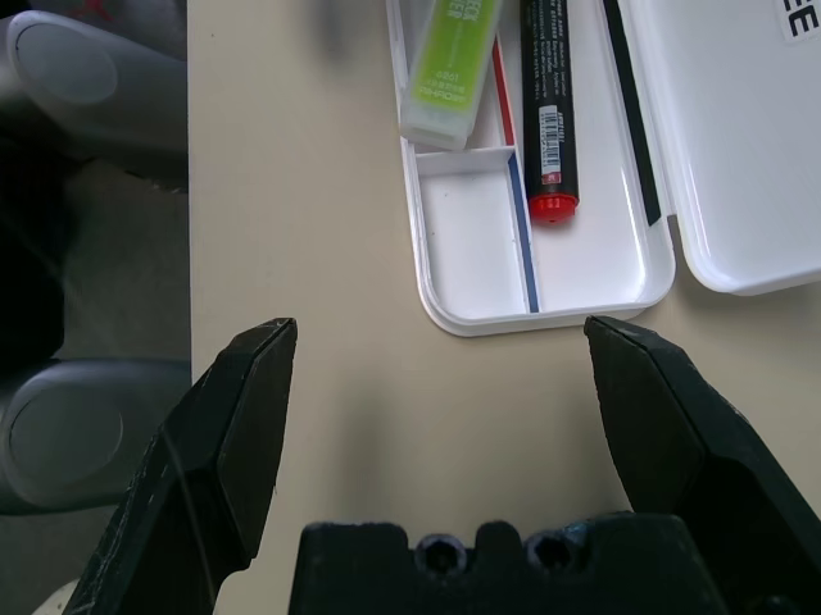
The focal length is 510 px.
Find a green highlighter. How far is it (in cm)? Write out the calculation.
Position in the image: (443, 92)
Edges: (414, 60), (484, 77)
Size in the image = sqrt((484 - 414)^2 + (77 - 60)^2) = 72 px
Real size: about 2.5 cm
Depth = focal length * real size / size in the image = 510 * 2.5 / 72 = 17.7 cm
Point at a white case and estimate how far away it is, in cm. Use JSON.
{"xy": [731, 105], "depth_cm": 16.3}
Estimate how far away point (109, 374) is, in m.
0.316
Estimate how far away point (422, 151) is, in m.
0.193
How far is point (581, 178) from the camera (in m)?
0.188
